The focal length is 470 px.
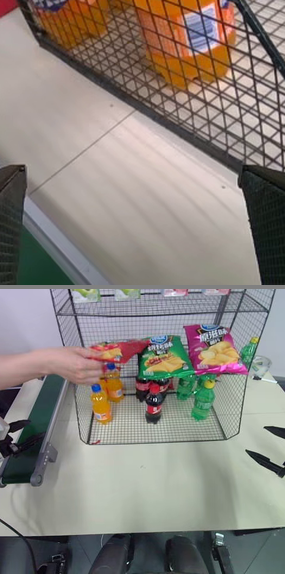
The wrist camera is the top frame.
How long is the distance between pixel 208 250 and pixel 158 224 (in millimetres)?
31

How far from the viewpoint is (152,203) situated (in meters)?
0.269

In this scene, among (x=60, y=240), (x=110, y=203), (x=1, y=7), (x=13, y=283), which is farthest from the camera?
(x=1, y=7)

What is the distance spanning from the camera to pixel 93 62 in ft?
1.189

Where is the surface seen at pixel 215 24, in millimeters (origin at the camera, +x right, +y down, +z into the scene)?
(41, -68, 276)

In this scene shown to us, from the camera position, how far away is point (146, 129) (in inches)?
12.07

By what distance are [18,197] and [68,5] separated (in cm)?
26.9

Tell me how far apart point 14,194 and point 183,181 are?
18.7cm

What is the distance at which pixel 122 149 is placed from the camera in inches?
11.86

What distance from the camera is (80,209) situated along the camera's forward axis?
0.908ft

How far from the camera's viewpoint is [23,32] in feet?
1.378

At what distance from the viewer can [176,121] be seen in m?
0.306

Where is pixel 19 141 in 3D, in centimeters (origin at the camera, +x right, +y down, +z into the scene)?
(-8.7, 0.0, 32.6)

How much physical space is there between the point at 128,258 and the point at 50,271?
8.8 cm

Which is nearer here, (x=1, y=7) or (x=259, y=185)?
(x=259, y=185)

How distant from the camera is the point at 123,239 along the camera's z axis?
25.8cm

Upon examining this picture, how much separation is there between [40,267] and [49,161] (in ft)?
0.483

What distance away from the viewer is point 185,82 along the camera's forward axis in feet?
0.986

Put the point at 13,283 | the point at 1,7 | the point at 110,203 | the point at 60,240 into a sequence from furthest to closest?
1. the point at 1,7
2. the point at 110,203
3. the point at 60,240
4. the point at 13,283

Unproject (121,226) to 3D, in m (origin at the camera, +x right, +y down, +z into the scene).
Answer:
(-0.012, 0.047, 0.263)

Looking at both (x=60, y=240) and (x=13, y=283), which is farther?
(x=60, y=240)

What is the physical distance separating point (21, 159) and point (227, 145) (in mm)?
135

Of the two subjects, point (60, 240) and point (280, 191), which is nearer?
point (280, 191)
